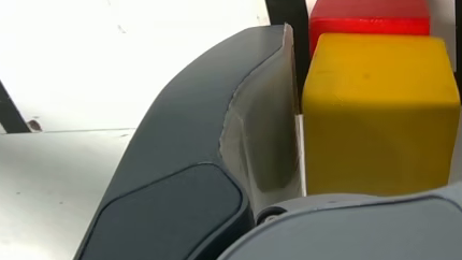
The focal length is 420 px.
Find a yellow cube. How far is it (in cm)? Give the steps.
Location: (380, 94)
Edge pixels: (304, 113), (457, 116)
Size in the image = √((457 - 304)² + (116 - 113)²) = 153 px
Actual size ≈ 4.1 cm
Distance from the camera = focal length × actual size / size in the image = 420 × 4.1 / 153 = 11.3 cm
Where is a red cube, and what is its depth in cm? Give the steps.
Location: (390, 8)
Edge pixels: (309, 20), (426, 1)
Size in the image = √((426 - 309)² + (20 - 1)²) = 119 px
Actual size ≈ 4.3 cm
Distance from the camera = focal length × actual size / size in the image = 420 × 4.3 / 119 = 15.2 cm
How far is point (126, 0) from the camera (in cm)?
20.0
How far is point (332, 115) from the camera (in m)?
0.114
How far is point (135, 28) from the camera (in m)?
0.207
